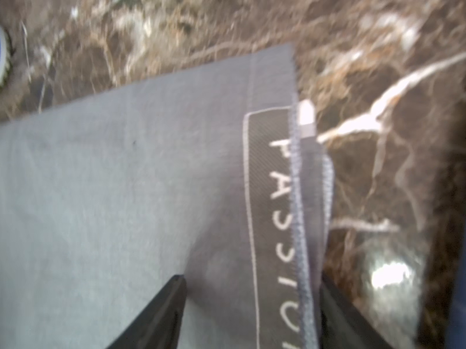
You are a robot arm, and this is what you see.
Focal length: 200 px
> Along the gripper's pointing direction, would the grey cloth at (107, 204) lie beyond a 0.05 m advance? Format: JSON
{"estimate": false}
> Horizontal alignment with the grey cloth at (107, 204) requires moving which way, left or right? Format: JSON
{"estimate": "left"}
